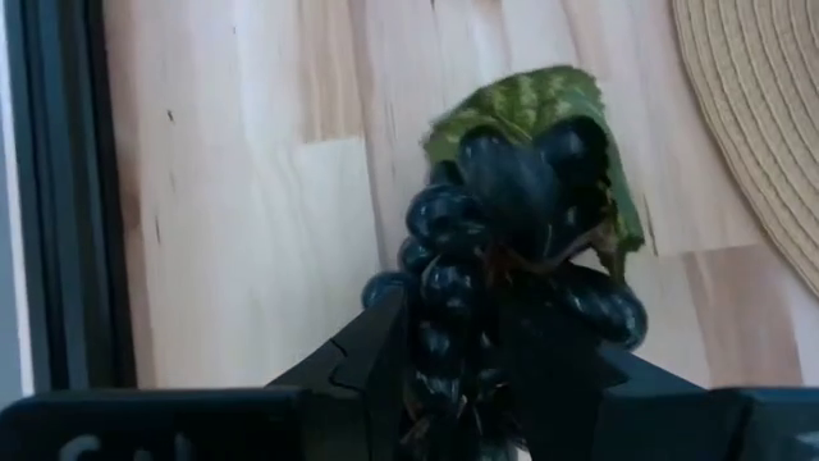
**Question:** How far in the gripper's pointing direction does the large green leaf at pixel x=541, y=96 lie beyond the fingertips in meters? Roughly is fine.
**Answer:** 0.03

**Question:** Give the lateral move that would center the gripper on the large green leaf at pixel x=541, y=96. Answer in meters. Roughly is fine.
**Answer:** right 0.03

**Question:** What's the end-effector-frame vertical offset between the gripper's line and the large green leaf at pixel x=541, y=96 in meters? Roughly is fine.
**Answer:** up 0.05

